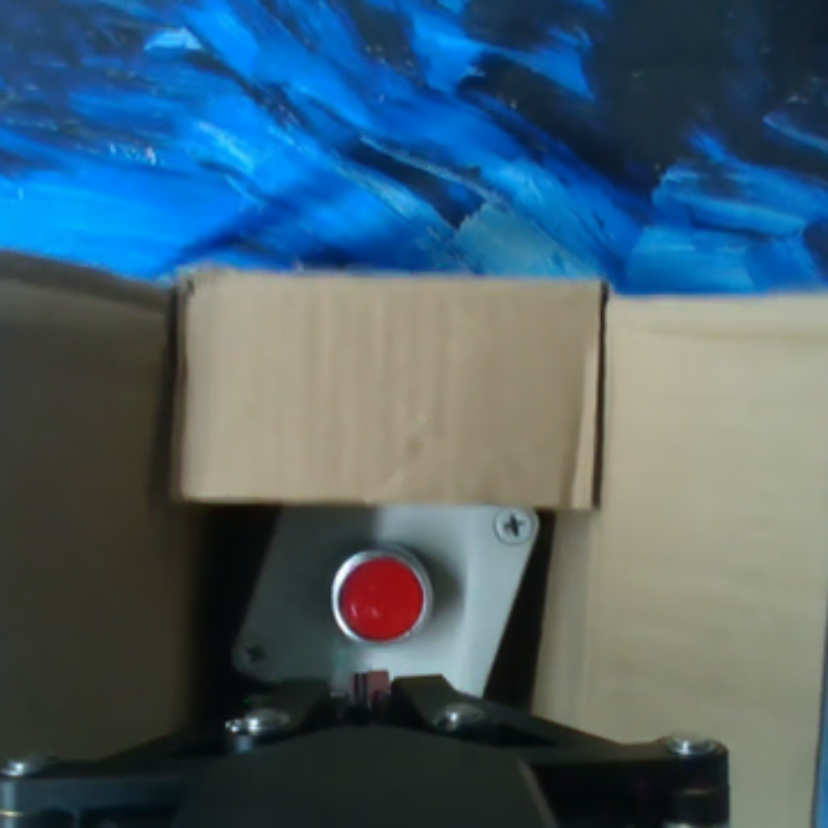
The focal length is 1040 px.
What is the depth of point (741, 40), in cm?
38.7
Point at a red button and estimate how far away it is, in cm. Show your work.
Position in the image: (380, 599)
Edge pixels: (368, 560), (395, 641)
Span in pixels = √((395 − 368)² + (641 − 560)²) = 85 px
True span ≈ 2.3 cm
Depth = focal length × true span ÷ span in pixels = 1040 × 2.3 ÷ 85 = 28.1 cm
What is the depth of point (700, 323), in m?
0.234
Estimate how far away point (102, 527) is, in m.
0.241
